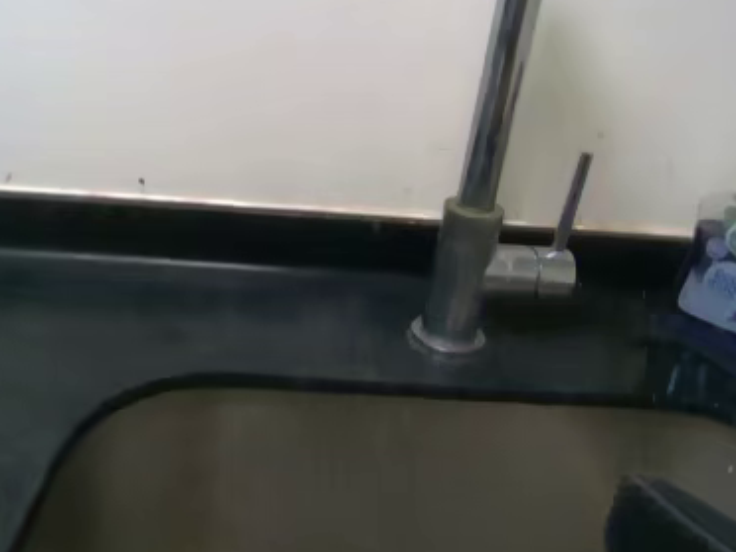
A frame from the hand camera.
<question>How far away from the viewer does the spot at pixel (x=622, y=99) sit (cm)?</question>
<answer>~49 centimeters.</answer>
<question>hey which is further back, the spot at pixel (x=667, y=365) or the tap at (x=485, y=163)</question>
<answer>The spot at pixel (x=667, y=365).</answer>
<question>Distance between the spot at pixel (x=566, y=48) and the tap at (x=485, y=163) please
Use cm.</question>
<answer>~14 centimeters.</answer>
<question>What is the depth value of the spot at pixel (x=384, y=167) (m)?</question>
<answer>~0.48 meters.</answer>
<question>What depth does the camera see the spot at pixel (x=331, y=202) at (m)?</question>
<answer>~0.49 meters.</answer>
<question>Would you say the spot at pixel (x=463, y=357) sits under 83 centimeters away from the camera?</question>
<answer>Yes.</answer>
